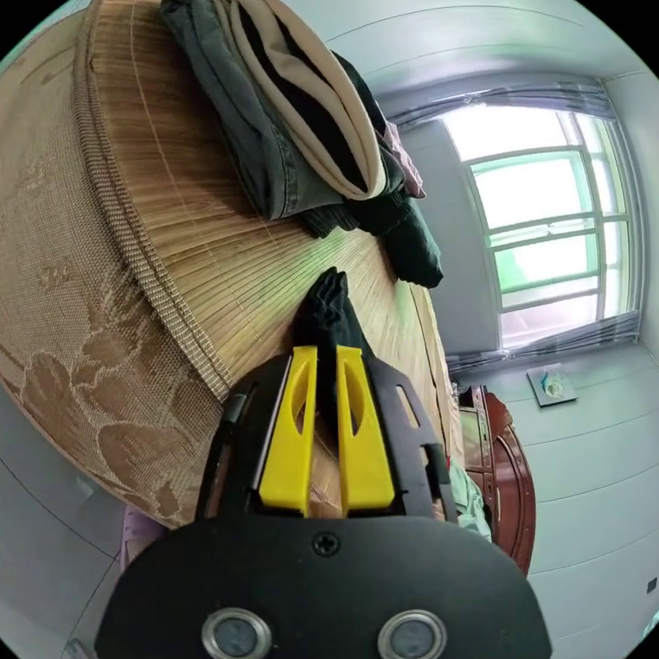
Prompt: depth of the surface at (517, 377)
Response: approx. 2.52 meters

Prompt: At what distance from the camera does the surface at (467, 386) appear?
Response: approx. 2.67 meters

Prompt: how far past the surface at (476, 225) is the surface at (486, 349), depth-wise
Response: approx. 0.72 meters

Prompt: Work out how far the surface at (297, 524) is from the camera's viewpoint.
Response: approx. 0.04 meters

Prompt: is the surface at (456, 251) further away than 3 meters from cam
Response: no

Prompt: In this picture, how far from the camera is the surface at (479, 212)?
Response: approx. 1.94 meters

